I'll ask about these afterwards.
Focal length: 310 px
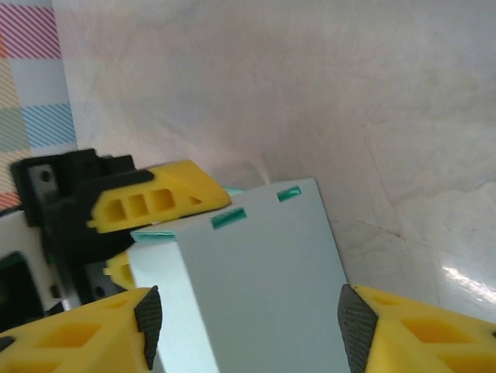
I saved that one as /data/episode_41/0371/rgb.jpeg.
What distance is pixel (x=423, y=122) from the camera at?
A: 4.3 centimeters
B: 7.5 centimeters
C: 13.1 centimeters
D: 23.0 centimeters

C: 13.1 centimeters

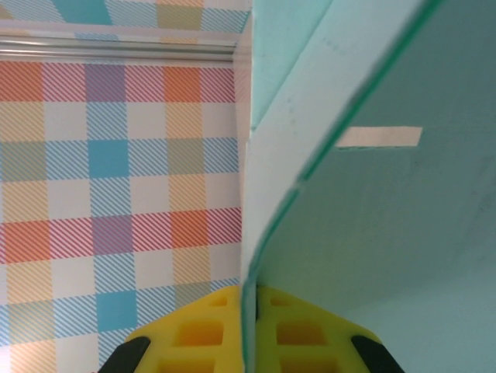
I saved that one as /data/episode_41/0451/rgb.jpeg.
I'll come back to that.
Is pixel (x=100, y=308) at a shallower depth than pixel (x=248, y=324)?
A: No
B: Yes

A: No

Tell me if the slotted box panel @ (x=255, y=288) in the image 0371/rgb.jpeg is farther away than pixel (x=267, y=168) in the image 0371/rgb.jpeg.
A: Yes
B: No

B: No

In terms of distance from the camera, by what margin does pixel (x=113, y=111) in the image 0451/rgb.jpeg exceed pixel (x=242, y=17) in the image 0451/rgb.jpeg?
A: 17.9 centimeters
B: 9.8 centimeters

B: 9.8 centimeters

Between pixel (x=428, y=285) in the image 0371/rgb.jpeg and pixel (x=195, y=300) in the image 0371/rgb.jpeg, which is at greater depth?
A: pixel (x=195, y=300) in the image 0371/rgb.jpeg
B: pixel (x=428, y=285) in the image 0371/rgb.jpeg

B: pixel (x=428, y=285) in the image 0371/rgb.jpeg

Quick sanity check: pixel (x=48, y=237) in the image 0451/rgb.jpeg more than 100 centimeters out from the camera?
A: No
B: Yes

A: No

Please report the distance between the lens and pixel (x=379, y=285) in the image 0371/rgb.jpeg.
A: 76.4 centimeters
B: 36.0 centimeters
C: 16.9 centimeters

C: 16.9 centimeters

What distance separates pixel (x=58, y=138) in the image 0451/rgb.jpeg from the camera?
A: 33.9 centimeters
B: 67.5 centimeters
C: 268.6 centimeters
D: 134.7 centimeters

B: 67.5 centimeters

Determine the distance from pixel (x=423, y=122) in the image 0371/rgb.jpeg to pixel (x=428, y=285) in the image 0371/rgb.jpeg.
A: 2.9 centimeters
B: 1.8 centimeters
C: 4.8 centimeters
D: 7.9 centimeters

D: 7.9 centimeters

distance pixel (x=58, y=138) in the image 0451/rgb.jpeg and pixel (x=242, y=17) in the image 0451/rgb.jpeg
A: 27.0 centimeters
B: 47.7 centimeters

B: 47.7 centimeters

